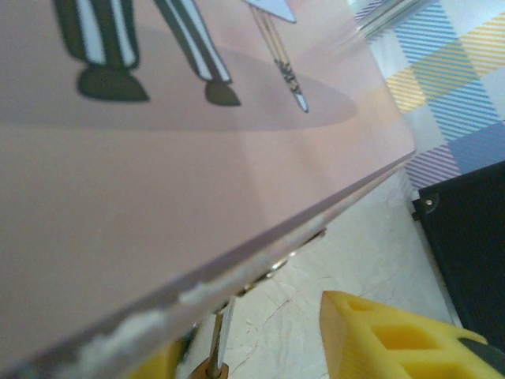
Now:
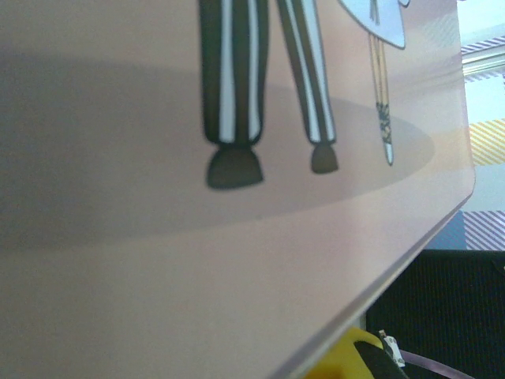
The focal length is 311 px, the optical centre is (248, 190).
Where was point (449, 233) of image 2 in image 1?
[495, 148]
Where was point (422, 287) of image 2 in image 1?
[486, 210]
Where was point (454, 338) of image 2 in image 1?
out of view
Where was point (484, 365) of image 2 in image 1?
out of view
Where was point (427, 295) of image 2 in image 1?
[495, 217]
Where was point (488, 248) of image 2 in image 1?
out of view
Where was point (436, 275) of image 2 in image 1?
[498, 192]
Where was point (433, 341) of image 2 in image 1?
out of view
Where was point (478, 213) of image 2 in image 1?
out of view
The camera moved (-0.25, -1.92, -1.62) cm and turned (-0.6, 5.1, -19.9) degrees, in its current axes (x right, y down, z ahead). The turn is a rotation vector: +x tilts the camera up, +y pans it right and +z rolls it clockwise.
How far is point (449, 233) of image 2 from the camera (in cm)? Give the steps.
In image 1: (495, 148)
Lens distortion: small
Without the rotation = (495, 148) rotated by (0.6, -5.1, 19.9) degrees = (453, 224)
Disparity in y = 224 − 233 = -9 px, too small to triangulate
Depth by eye ≈ 59.8 cm
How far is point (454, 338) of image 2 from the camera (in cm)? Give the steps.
In image 1: out of view, so can't triangulate
Depth by eye ≈ 41.4 cm
